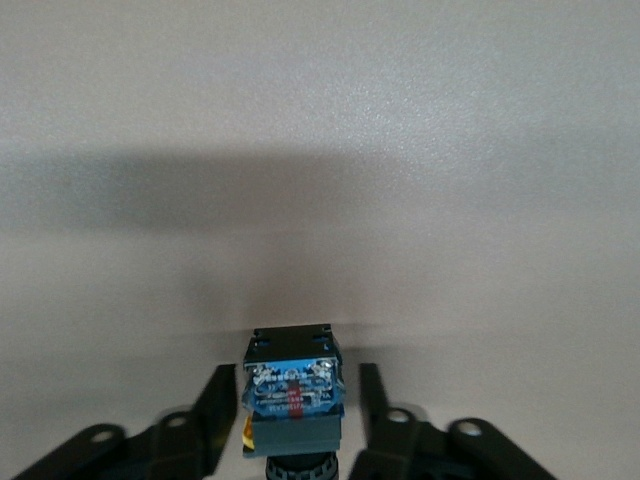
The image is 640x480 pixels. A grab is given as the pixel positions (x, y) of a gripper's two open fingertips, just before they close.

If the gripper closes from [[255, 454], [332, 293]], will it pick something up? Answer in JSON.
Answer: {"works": true}

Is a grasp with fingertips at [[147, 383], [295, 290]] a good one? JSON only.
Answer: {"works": false, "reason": "slips"}

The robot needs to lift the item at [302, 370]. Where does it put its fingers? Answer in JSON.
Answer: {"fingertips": [[219, 380], [369, 374]]}

